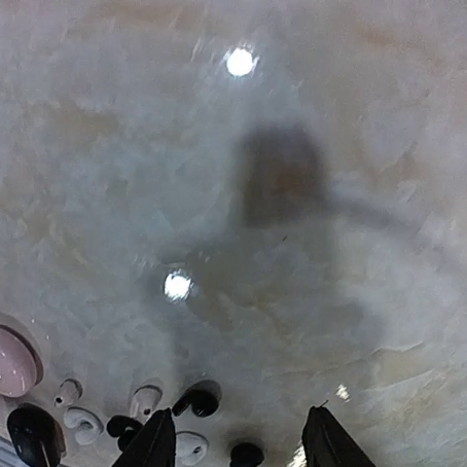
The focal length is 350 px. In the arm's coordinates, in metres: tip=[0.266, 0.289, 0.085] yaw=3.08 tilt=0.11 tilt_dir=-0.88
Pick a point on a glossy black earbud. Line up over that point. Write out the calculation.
Glossy black earbud: pixel (247, 457)
Going straight down, the gripper lands at: (250, 301)
Offset right in the image ≈ -0.003 m
Offset up in the image ≈ -0.112 m
Image right, in the arm's axes = (cos(yaw), sin(yaw)) = (cos(3.08), sin(3.08)) = (-0.998, 0.062)
Image up, in the arm's axes = (-sin(yaw), cos(yaw)) = (-0.062, -0.998)
Move = offset right · image right + offset up · image up = -0.003 · (-0.998, 0.062) + (-0.112) · (-0.062, -0.998) = (0.010, 0.112) m
New position = tip + move = (0.266, 0.289) + (0.010, 0.112) = (0.276, 0.401) m
Distance to move = √(0.010² + 0.112²) = 0.112 m
Lined up before moving (within 0.02 m)? 0.112 ≥ 0.02, so no
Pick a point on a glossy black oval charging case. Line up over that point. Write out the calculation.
Glossy black oval charging case: pixel (36, 436)
Going straight down, the gripper lands at: (250, 301)
Offset right in the image ≈ -0.149 m
Offset up in the image ≈ -0.106 m
Image right, in the arm's axes = (cos(yaw), sin(yaw)) = (cos(3.08), sin(3.08)) = (-0.998, 0.062)
Image up, in the arm's axes = (-sin(yaw), cos(yaw)) = (-0.062, -0.998)
Move = offset right · image right + offset up · image up = -0.149 · (-0.998, 0.062) + (-0.106) · (-0.062, -0.998) = (0.155, 0.097) m
New position = tip + move = (0.266, 0.289) + (0.155, 0.097) = (0.421, 0.386) m
Distance to move = √(0.155² + 0.097²) = 0.183 m
Lined up before moving (within 0.02 m)? 0.183 ≥ 0.02, so no
